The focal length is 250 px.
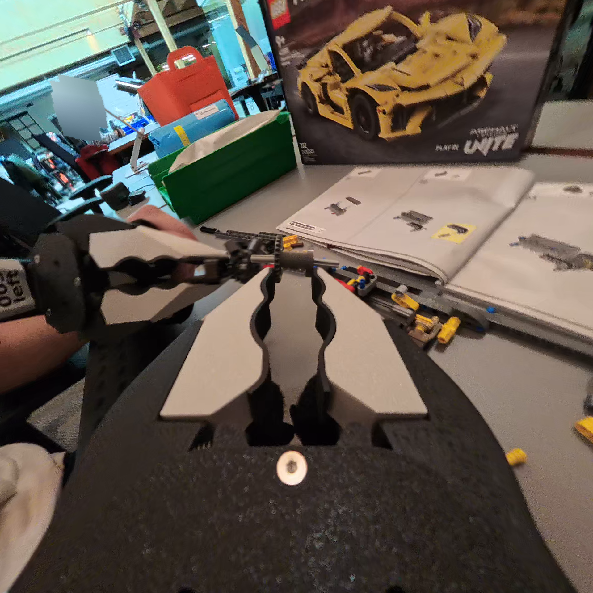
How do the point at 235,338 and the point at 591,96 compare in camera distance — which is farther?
the point at 591,96

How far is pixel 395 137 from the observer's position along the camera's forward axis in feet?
1.30

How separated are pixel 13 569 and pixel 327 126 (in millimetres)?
638

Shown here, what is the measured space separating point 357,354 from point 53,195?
5233 mm

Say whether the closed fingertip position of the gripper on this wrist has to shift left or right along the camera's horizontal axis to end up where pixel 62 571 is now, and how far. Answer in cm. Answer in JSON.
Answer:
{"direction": "left", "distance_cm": 3.5}

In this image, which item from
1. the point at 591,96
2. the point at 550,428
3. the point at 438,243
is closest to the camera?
the point at 550,428

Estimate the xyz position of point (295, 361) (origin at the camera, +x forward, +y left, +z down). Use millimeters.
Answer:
(220, 1, 58)

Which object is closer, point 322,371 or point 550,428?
point 322,371

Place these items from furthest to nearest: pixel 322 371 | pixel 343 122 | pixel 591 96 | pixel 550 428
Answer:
pixel 591 96
pixel 343 122
pixel 550 428
pixel 322 371

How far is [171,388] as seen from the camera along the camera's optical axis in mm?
69

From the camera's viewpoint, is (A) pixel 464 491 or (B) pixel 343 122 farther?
(B) pixel 343 122

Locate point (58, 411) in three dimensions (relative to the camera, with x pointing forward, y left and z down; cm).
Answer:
(125.3, 120.0, 58.0)

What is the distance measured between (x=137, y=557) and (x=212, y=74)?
5.204 feet

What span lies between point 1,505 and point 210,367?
31.4 cm

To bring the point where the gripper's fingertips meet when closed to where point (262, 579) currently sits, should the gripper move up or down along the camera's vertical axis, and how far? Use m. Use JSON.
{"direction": "down", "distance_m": 0.058}

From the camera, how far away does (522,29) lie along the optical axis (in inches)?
10.00

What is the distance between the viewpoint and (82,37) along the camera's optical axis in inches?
177.51

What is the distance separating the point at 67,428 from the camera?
1160 millimetres

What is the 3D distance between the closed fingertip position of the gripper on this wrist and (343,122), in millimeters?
413

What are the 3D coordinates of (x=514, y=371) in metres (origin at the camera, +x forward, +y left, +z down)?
(0.164, -0.143, 0.049)

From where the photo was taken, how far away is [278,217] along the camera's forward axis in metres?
0.42

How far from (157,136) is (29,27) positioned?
6306 millimetres

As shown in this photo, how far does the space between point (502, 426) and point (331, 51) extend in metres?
0.51

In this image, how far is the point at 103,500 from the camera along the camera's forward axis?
0.159 ft

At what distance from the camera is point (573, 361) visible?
0.16 m

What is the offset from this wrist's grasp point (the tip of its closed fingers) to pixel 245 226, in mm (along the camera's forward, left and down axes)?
(283, 89, -107)

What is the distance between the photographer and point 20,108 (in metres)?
4.41
